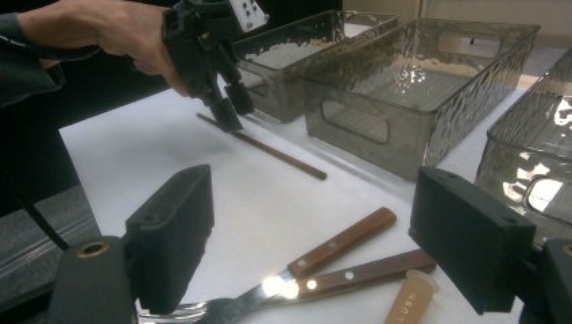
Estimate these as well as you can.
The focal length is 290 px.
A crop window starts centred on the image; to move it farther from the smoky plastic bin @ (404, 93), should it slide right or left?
left
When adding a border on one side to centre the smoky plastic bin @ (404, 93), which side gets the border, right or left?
right
